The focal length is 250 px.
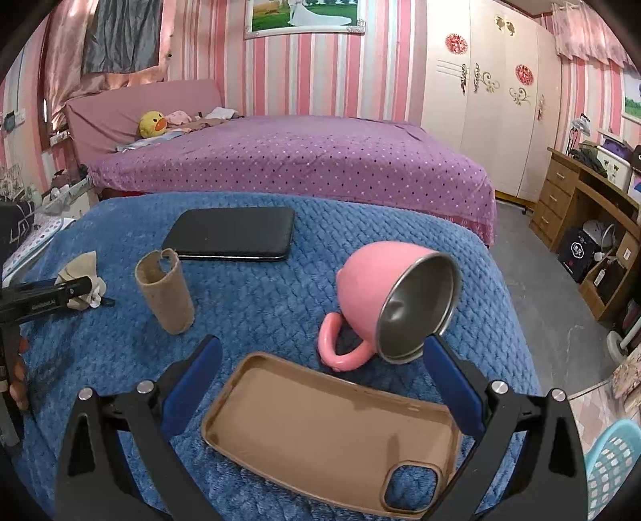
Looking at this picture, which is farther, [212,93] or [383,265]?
[212,93]

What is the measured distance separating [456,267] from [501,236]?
66.04 inches

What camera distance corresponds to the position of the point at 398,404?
0.13 m

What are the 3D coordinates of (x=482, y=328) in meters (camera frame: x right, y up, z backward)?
(0.135, -0.055, -0.170)

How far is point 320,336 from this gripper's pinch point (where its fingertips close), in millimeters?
43

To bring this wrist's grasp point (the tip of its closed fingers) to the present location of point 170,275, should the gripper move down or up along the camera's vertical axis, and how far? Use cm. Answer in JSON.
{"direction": "up", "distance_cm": 2.8}

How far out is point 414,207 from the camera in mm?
817

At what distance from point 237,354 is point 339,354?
0.07m

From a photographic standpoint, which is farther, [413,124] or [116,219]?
[413,124]

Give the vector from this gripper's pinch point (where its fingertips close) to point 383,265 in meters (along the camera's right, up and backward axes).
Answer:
(0.035, 0.035, -0.012)

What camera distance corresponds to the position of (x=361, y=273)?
153 millimetres

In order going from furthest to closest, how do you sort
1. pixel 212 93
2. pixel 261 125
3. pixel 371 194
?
pixel 212 93, pixel 261 125, pixel 371 194

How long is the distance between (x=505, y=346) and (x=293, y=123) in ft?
5.54

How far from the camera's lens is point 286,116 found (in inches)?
82.52

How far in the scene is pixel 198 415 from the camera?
0.400 feet

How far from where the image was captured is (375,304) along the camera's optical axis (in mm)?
132

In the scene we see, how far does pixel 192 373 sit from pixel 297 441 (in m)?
0.08

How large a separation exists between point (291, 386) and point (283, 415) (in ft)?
0.07

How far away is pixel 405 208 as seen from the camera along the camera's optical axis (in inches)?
32.51

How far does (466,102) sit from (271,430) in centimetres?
240.8

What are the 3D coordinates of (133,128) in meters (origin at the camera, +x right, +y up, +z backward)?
(-1.409, 1.014, -1.238)

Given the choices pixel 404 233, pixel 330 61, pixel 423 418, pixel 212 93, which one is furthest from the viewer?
pixel 212 93

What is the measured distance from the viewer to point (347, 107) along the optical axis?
226.9 cm

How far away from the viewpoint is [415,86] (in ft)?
6.04

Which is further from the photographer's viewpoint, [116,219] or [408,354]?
[116,219]

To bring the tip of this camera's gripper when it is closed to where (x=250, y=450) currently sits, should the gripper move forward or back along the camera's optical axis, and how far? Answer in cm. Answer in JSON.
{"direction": "back", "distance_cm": 2.2}

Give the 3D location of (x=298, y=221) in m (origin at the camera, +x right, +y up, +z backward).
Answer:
(-0.028, 0.050, -0.292)
